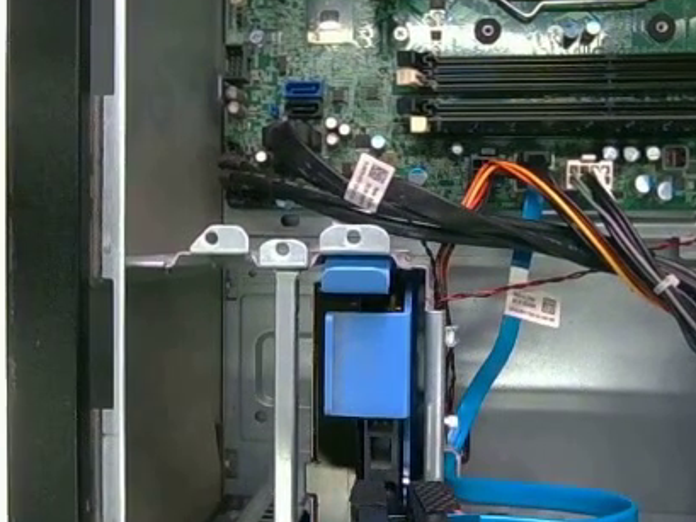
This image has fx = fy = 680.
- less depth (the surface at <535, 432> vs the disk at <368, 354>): the disk at <368, 354>
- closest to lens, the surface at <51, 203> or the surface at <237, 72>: the surface at <51, 203>
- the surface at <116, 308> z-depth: 0.165 metres
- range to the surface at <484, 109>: 0.289 metres
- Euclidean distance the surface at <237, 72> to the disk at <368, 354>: 0.187 metres
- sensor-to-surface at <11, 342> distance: 0.161 metres
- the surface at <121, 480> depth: 0.167 metres
